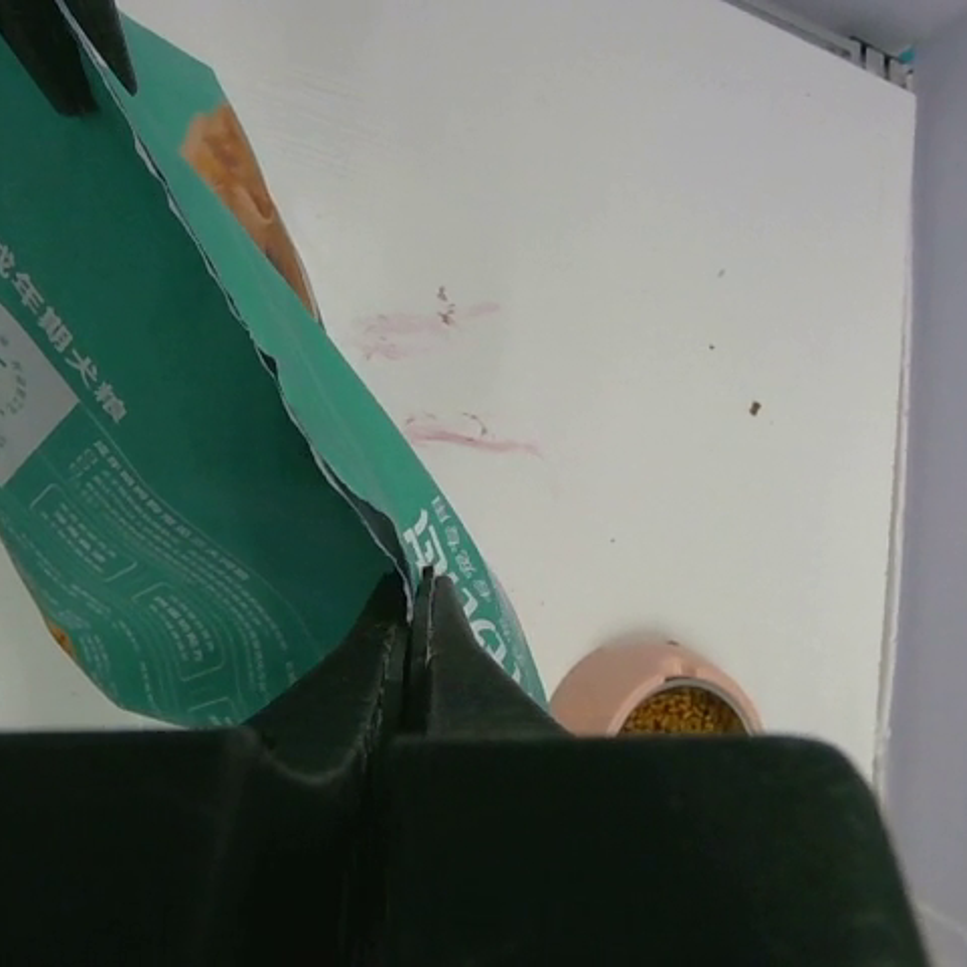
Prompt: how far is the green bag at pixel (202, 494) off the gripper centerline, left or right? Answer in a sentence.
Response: To be in line with the green bag at pixel (202, 494), the fingertips should slide 5.0cm to the left.

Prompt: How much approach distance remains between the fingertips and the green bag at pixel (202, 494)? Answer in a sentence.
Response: The remaining forward travel before the fingers are even with the green bag at pixel (202, 494) is 3.3cm.

